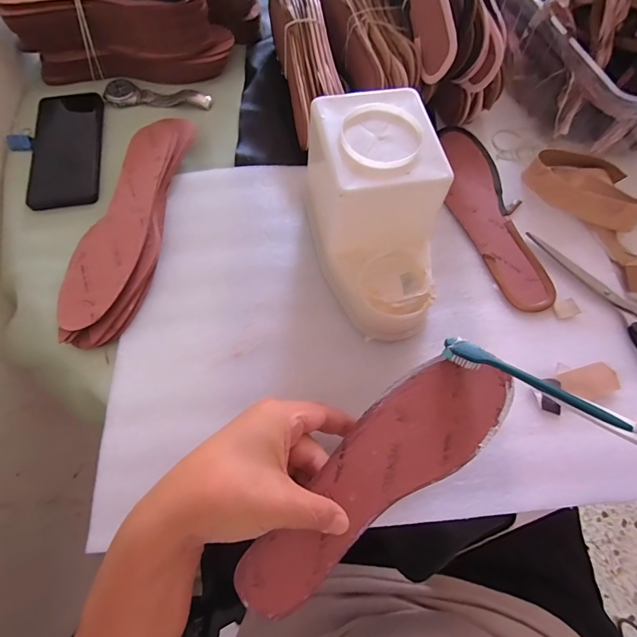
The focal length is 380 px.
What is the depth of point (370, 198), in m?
0.29
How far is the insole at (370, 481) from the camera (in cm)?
27.8
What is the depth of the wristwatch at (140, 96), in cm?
48.8
